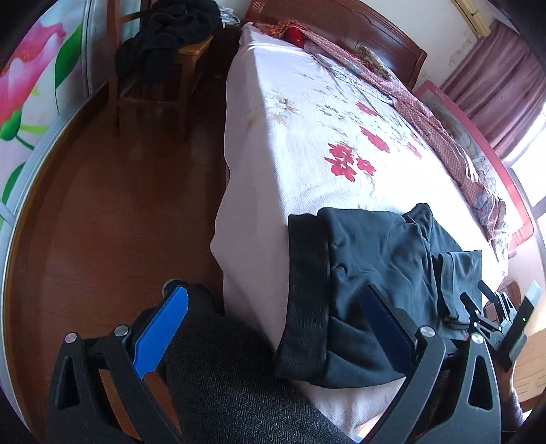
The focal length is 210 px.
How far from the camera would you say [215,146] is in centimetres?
93.3

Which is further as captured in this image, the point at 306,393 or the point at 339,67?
the point at 339,67

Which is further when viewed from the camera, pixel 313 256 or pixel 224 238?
pixel 224 238

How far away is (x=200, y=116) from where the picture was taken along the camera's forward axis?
100.5 cm

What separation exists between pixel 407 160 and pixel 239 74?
1.775 ft

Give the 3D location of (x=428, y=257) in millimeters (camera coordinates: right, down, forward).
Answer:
(231, 42, 249)

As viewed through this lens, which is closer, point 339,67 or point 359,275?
point 359,275

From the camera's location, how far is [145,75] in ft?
1.55

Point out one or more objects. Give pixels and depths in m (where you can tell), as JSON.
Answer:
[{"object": "bed", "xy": [307, 144], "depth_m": 0.304}, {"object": "wooden chair", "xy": [195, 49]}, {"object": "wooden floor", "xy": [119, 204], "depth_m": 0.633}, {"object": "ribbed waistband", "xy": [307, 289], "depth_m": 0.150}, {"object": "pink blanket", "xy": [444, 136]}]

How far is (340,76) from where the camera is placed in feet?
2.37

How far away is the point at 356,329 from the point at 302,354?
4.6 cm

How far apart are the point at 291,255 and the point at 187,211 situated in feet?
2.17

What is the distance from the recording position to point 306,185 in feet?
0.84

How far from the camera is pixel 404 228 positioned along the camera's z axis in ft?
0.81

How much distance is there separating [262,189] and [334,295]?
0.15 metres

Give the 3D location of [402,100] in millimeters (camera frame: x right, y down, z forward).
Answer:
(745, -741, 868)

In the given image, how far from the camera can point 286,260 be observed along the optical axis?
19.3 cm

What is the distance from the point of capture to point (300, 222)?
0.18m
